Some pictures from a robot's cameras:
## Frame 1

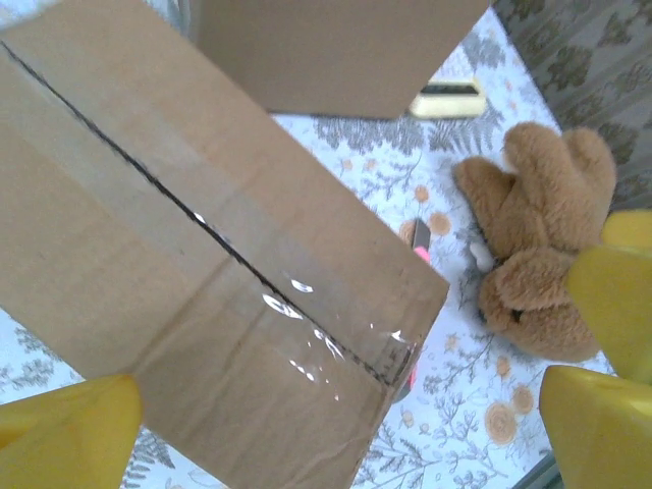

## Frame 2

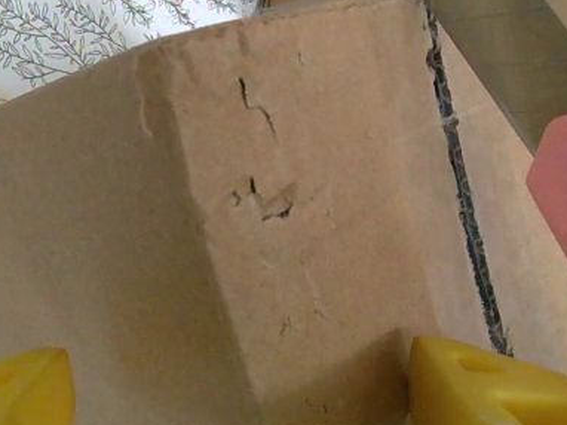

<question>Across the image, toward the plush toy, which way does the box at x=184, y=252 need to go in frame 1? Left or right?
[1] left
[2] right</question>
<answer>2</answer>
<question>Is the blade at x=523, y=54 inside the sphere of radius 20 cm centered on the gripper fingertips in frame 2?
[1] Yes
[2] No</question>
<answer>1</answer>
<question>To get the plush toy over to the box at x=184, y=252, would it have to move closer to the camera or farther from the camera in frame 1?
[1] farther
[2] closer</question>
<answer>2</answer>
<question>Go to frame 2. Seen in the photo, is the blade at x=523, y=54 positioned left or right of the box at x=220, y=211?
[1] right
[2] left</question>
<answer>1</answer>
